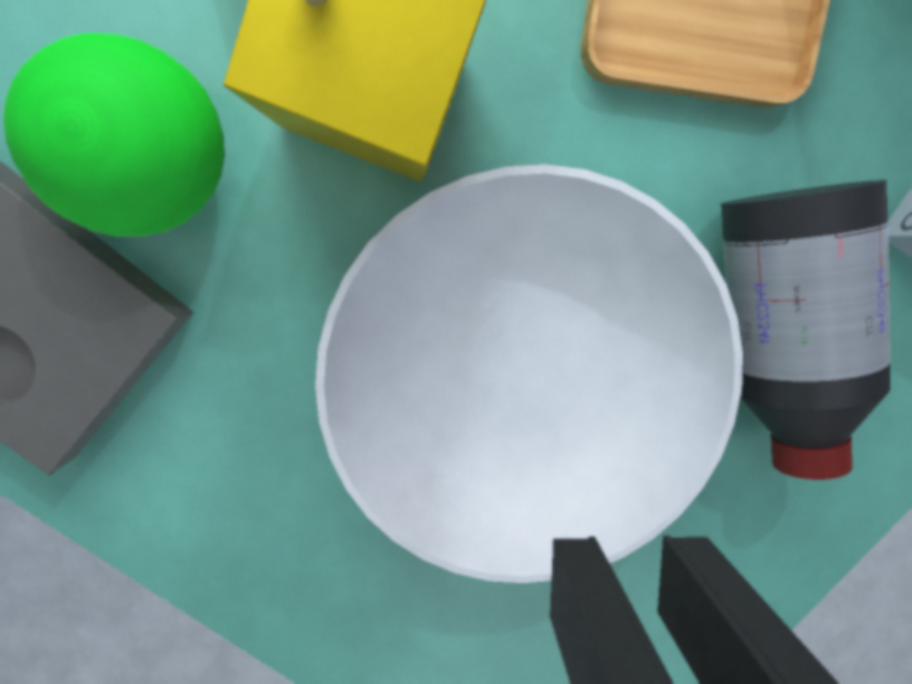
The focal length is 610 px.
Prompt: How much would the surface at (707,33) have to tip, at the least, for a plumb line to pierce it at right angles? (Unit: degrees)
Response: 0 degrees

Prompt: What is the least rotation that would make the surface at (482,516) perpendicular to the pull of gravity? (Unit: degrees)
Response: 46 degrees

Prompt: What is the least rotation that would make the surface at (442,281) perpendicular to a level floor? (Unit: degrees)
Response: 62 degrees

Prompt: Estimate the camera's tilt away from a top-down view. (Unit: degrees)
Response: 12 degrees

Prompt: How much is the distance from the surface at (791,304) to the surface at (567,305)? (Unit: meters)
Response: 0.085m

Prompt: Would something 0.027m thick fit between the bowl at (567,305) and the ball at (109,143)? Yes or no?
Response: yes

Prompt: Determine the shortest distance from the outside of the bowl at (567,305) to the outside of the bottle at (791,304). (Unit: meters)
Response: 0.008m

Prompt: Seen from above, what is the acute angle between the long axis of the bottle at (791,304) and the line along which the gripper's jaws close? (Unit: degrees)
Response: 80 degrees

